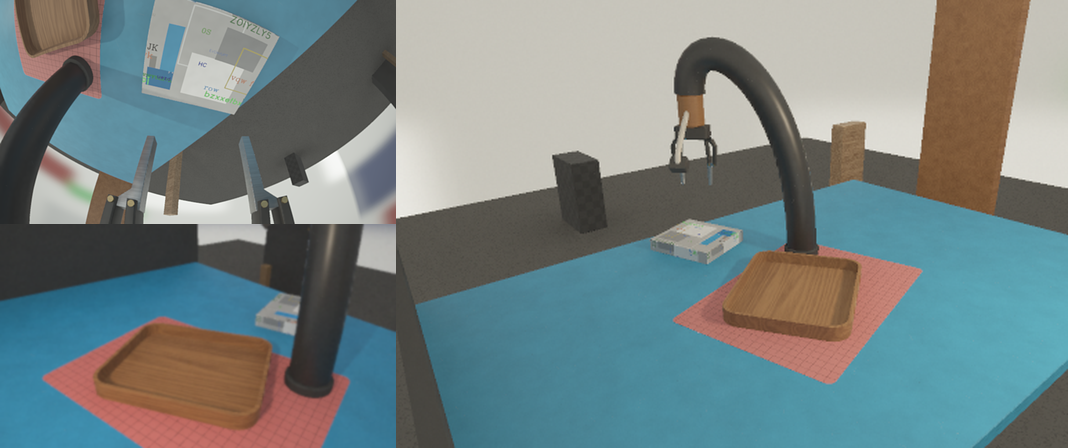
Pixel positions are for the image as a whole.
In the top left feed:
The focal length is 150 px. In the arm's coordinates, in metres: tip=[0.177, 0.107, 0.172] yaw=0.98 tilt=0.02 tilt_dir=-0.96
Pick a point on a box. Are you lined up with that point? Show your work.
Box: pixel (203, 54)
Spot straight below the gripper: (199, 63)
Offset right in the picture ≈ 0.006 m
Offset up in the picture ≈ 0.015 m
Picture right, in the arm's axes = (cos(yaw), sin(yaw)) = (cos(0.98), sin(0.98)) = (0.557, 0.830)
Picture up, in the arm's axes = (-sin(yaw), cos(yaw)) = (-0.830, 0.557)
Move = offset right × picture right + offset up × picture up = 0.006 × (0.557, 0.830) + 0.015 × (-0.830, 0.557) = (-0.009, 0.013) m
Goal = tip + move = (0.177, 0.107) + (-0.009, 0.013) = (0.168, 0.120) m
Length of the move = √((-0.009)² + 0.013²) = 0.016 m
Lined up (within 0.02 m)? 0.016 < 0.02, so yes
